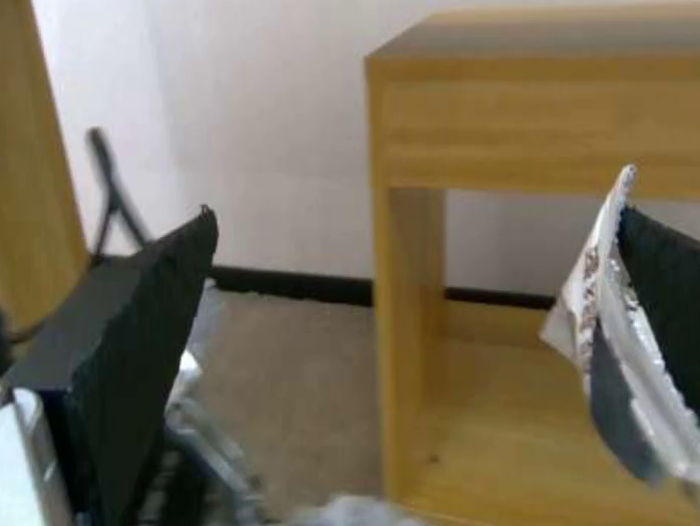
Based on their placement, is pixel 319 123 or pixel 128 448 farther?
pixel 319 123

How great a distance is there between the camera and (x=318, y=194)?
0.992m

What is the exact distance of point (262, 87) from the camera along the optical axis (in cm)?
95.0

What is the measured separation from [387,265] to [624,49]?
0.754 feet

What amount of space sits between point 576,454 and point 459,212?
0.439 m

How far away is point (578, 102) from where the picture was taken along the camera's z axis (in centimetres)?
35.2

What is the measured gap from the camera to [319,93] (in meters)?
0.917

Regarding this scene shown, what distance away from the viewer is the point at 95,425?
0.078 metres

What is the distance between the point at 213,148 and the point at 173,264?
0.982 meters

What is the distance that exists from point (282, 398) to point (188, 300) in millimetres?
786

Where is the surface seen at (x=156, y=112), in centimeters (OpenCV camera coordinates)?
(-41.2, -24.2, 105.0)

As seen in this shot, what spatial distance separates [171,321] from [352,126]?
842 mm

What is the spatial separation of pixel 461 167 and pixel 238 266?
80.6 centimetres

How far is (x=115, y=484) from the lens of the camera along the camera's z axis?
3.30 inches

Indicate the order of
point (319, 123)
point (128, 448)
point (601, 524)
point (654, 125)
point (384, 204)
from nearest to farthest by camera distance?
point (128, 448)
point (654, 125)
point (384, 204)
point (601, 524)
point (319, 123)

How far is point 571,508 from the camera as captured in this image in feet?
1.748

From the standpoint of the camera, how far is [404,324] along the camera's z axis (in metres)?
0.500

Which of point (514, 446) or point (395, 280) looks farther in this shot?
point (514, 446)

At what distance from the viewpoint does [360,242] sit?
1001 millimetres

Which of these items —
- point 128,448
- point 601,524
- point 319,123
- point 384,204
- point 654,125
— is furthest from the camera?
point 319,123

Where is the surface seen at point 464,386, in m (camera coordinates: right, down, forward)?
(0.165, 0.133, 0.692)

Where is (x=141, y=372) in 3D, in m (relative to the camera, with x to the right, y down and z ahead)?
(-0.038, 0.015, 0.091)

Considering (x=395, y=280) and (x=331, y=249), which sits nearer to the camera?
(x=395, y=280)
